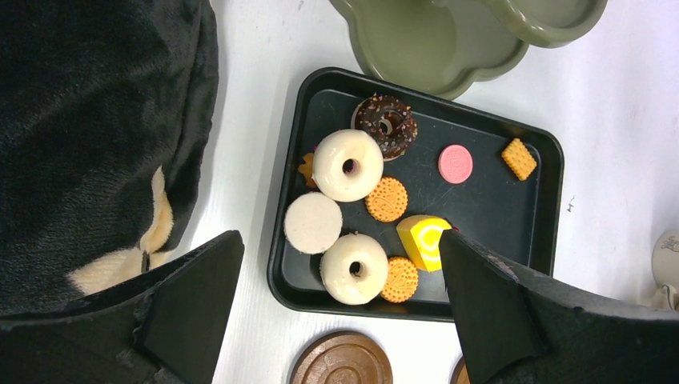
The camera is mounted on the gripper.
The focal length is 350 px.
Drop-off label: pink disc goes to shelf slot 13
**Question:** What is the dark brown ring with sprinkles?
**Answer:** A chocolate donut

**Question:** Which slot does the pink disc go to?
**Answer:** Slot 13

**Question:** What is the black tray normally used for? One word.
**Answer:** Baking

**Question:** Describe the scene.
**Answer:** A black tray on a white surface holds toy-like donuts, biscuits and other sweets. An olive green dish sits above it, and a dark fuzzy fabric lies to the left. Two dark gripper fingers reach in from the bottom.

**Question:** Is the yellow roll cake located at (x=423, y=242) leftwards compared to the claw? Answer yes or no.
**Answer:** no

